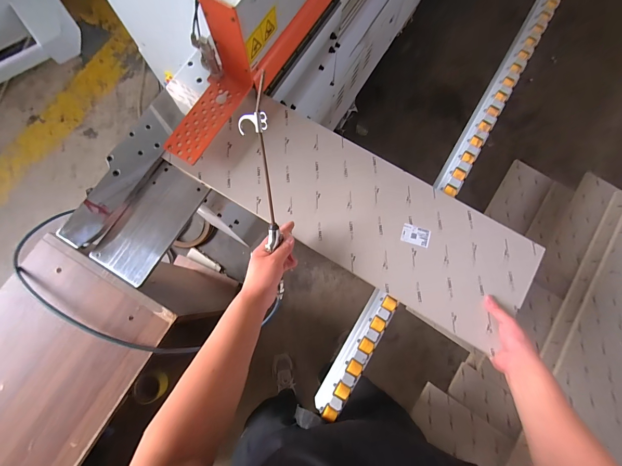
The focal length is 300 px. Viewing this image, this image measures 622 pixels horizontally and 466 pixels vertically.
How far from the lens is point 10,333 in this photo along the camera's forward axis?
0.615 meters

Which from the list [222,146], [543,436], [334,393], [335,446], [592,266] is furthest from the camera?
[592,266]

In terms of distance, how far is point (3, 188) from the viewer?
1592mm

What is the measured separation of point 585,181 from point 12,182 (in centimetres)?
267.1

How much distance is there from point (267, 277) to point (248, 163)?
0.284 meters

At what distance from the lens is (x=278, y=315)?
149.6 cm

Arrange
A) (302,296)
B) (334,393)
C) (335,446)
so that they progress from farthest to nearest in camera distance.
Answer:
(302,296), (334,393), (335,446)

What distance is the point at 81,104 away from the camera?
1685mm

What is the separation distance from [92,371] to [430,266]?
2.385 ft

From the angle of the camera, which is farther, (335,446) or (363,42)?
(363,42)

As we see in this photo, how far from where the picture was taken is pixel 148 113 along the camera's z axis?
0.882 metres

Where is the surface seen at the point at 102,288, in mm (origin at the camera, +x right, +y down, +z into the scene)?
(-445, 118, 636)

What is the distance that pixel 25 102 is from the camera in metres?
1.680

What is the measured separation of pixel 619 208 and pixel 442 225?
93.7cm

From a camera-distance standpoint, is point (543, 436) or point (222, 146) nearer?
point (543, 436)

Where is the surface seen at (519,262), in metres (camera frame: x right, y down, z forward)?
(0.442, 0.063, 0.632)

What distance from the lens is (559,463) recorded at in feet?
1.283

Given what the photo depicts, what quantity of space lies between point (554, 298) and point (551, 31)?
1.798 m

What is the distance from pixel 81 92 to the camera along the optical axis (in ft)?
5.584

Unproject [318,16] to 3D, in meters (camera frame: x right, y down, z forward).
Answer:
(0.018, -0.552, 0.763)

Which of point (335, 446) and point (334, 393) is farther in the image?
point (334, 393)

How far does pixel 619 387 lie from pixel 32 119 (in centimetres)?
286.8

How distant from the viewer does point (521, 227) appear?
1158 millimetres
